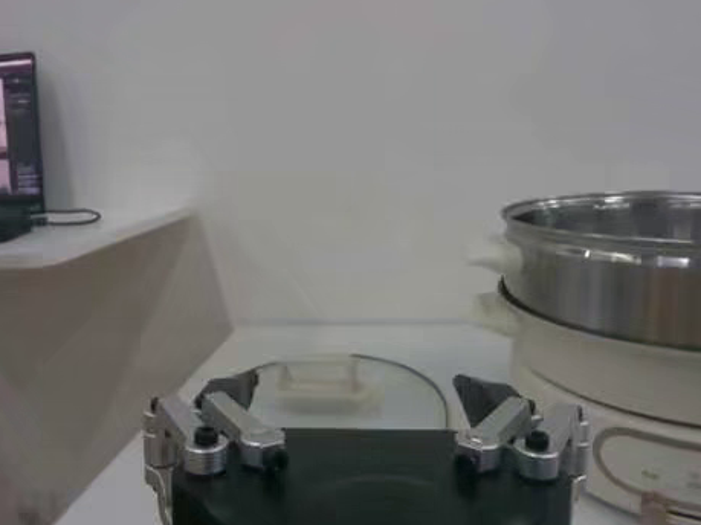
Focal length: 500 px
Question: Out of the surface at (113, 379) and the lid at (321, 385), which one is the farther away?
Answer: the surface at (113, 379)

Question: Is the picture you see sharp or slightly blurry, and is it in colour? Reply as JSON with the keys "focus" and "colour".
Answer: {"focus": "slightly blurry", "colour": true}

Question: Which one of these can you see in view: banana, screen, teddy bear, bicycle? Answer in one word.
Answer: Screen

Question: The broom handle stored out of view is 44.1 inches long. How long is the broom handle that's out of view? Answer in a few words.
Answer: 44.1 inches

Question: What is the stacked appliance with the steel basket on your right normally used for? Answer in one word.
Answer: Cooking

